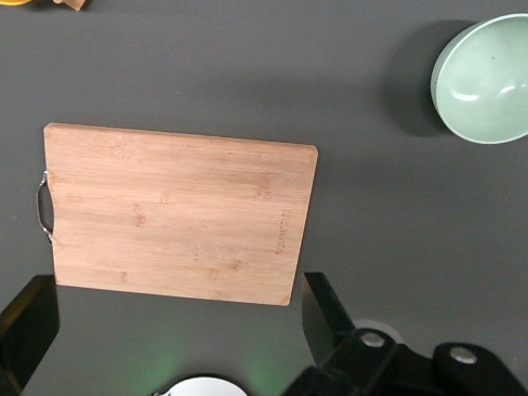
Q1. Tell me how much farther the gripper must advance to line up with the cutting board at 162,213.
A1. About 0.369 m along the axis.

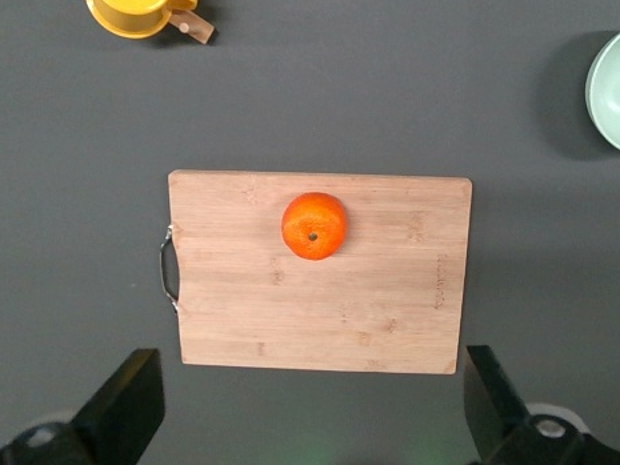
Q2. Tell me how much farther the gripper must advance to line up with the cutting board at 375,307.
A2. About 0.422 m along the axis.

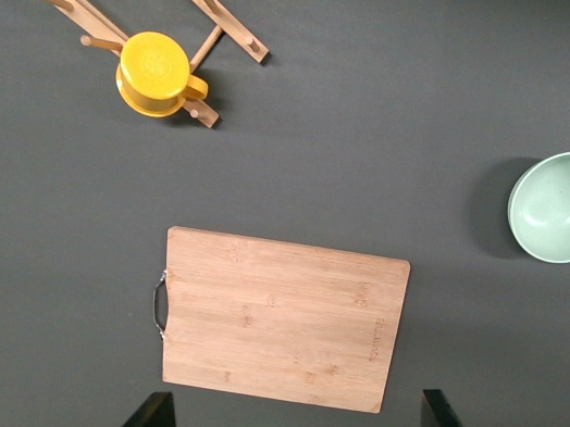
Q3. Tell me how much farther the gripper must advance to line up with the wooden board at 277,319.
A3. About 0.427 m along the axis.

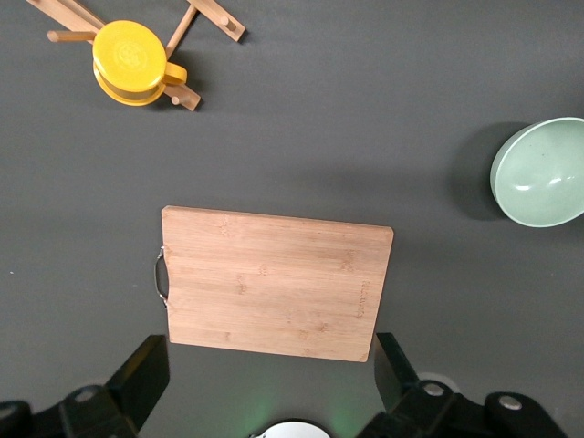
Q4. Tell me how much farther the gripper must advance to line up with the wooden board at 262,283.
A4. About 0.367 m along the axis.

